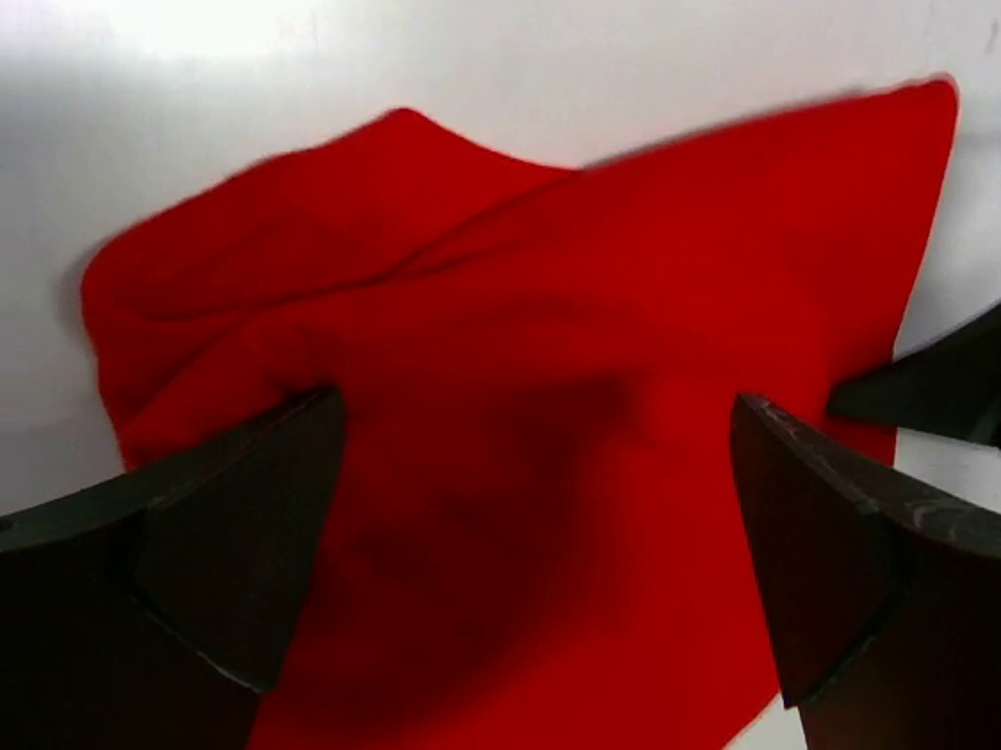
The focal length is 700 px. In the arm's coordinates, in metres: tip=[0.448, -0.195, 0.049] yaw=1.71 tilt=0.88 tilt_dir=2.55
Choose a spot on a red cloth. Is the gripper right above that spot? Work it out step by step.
Red cloth: at (540, 335)
Going straight down, the gripper lands at: (481, 382)
Error right in the image ≈ 0.015 m
Error up in the image ≈ 0.009 m
Image right, in the arm's axes = (cos(yaw), sin(yaw)) = (cos(1.71), sin(1.71)) = (-0.139, 0.990)
Image up, in the arm's axes = (-sin(yaw), cos(yaw)) = (-0.990, -0.139)
Move = error right · image right + error up · image up = 0.015 · (-0.139, 0.990) + 0.009 · (-0.990, -0.139) = (-0.011, 0.014) m
Goal = tip + move = (0.448, -0.195) + (-0.011, 0.014) = (0.437, -0.181) m
Length of the move = √((-0.011)² + 0.014²) = 0.018 m
Lined up (within 0.02 m)? 0.018 < 0.02, so yes
